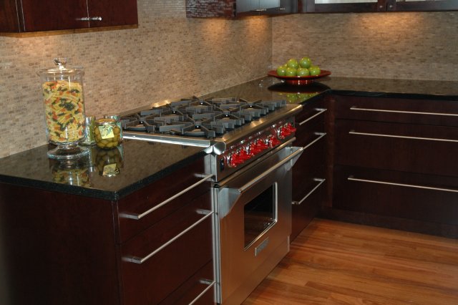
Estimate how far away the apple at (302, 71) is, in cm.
405.8
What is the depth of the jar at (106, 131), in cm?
233.4
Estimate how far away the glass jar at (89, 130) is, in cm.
240.2
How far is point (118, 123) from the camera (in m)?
2.384
